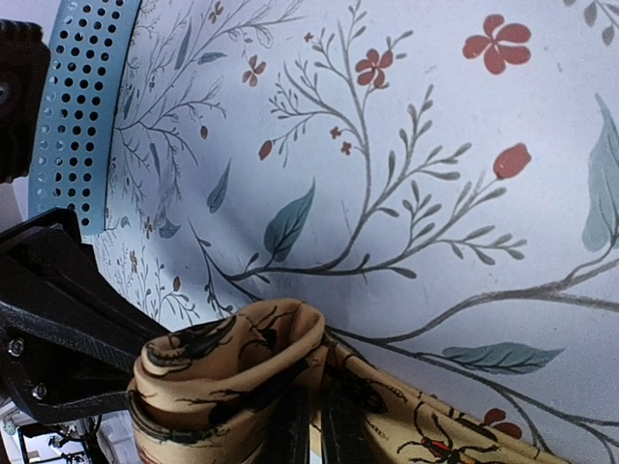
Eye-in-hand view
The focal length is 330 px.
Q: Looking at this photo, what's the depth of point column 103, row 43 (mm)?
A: Point column 103, row 43 sits about 237 millimeters away.
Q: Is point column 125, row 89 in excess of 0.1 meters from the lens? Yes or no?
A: Yes.
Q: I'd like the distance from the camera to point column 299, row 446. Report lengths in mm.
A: That's 65 millimeters.
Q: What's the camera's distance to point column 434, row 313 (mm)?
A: The depth is 76 millimeters.
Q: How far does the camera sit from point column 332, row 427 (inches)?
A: Maybe 2.7 inches.
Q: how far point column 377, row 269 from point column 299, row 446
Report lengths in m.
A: Around 0.050 meters, point to point.
